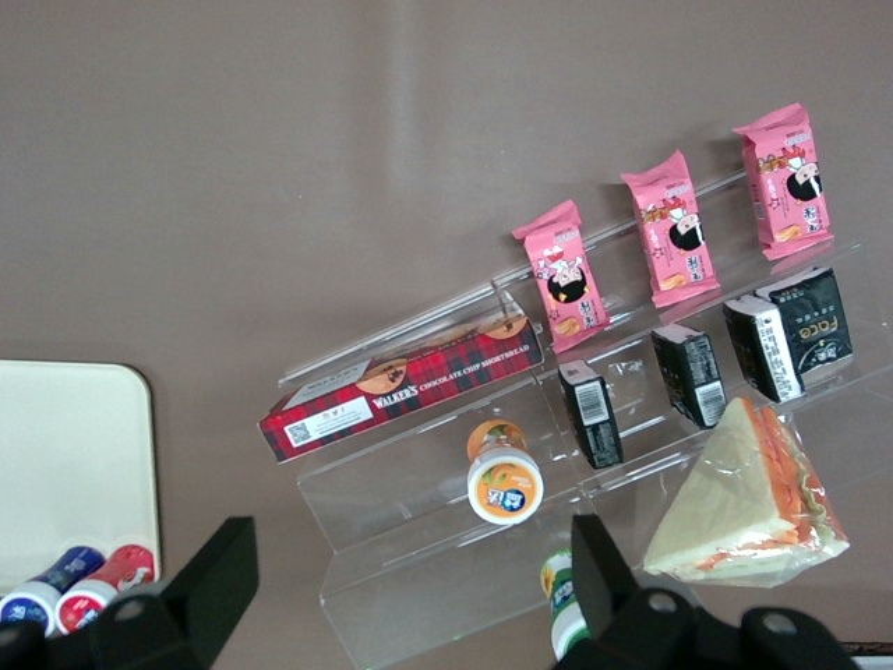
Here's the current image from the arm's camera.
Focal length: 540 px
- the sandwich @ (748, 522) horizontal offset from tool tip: 7.3 inches to the right
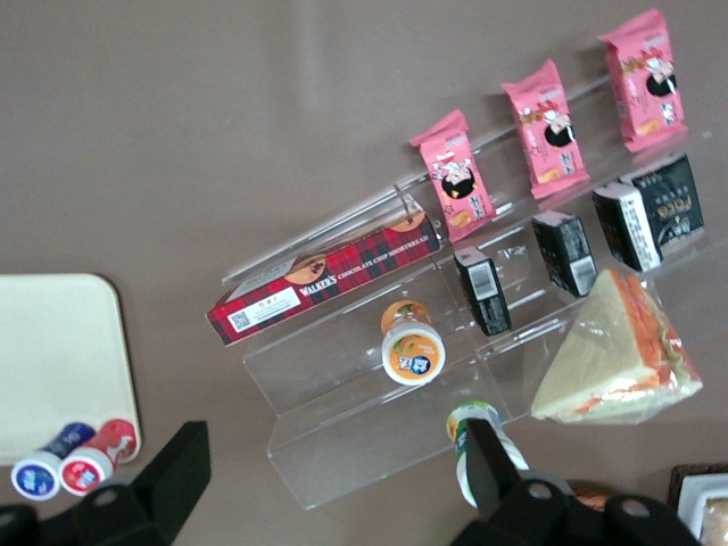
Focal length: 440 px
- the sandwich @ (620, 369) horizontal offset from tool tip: 7.4 inches to the right
